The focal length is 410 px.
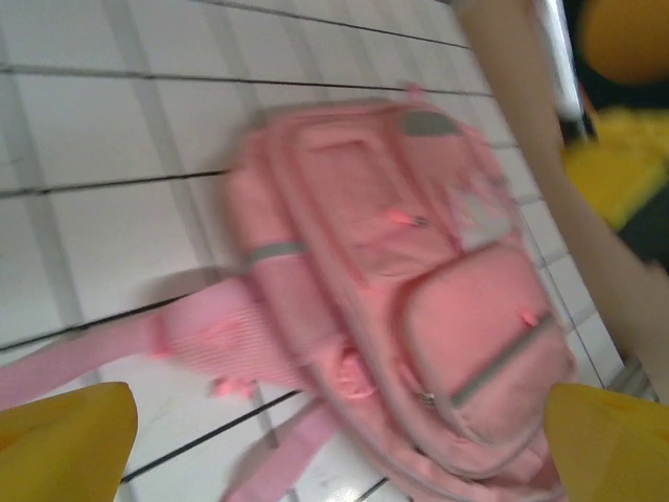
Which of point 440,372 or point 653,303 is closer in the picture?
point 440,372

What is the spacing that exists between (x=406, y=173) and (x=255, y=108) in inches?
6.50

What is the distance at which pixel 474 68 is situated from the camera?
0.728 metres

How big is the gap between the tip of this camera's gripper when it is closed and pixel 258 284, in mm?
224

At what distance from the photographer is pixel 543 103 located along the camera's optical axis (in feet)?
2.338

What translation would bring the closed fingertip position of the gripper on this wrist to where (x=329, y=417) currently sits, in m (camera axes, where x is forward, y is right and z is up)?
(0.242, -0.004, -0.099)

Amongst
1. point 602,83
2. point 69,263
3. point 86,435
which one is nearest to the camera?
point 86,435

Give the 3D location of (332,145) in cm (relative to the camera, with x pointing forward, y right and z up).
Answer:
(37.9, 0.0, 9.9)

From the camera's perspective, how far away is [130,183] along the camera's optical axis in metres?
0.320

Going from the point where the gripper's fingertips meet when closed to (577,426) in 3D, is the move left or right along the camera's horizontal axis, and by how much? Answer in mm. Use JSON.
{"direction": "right", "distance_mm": 48}

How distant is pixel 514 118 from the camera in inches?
29.57

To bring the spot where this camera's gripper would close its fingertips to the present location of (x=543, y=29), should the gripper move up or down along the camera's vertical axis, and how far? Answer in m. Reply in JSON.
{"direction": "up", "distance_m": 0.125}

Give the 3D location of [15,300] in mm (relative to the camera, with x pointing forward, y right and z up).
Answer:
(255, -198, -29)

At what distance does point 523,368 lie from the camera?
0.389 metres

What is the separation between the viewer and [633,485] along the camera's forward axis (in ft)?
0.224

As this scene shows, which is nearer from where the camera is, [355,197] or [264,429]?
[264,429]

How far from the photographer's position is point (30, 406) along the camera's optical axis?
0.078 m

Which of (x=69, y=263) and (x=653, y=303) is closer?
(x=69, y=263)

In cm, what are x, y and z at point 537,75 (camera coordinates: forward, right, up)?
(71.3, 35.7, 30.9)

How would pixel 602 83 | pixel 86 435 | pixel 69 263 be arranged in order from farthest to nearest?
pixel 602 83
pixel 69 263
pixel 86 435

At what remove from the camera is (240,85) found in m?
0.417

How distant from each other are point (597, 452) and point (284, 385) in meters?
0.269

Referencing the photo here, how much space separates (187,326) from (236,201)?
0.102m

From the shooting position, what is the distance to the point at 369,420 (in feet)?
1.036

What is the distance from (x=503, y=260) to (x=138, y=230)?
35.2 cm

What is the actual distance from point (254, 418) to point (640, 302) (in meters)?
0.671

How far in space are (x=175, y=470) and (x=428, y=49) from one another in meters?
0.663
